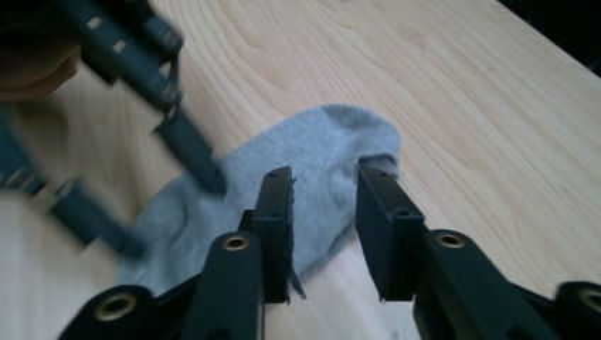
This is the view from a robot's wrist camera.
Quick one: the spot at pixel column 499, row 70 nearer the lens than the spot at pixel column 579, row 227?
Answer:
no
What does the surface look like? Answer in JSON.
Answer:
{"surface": "flat, light-coloured, with a visible grain"}
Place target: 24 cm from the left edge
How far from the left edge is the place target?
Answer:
The place target is 24 cm from the left edge.
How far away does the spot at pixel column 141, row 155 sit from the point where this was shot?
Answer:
It's 186 millimetres away.
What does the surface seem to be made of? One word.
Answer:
Wood
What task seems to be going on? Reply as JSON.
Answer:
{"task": "handling a piece of fabric with grippers"}
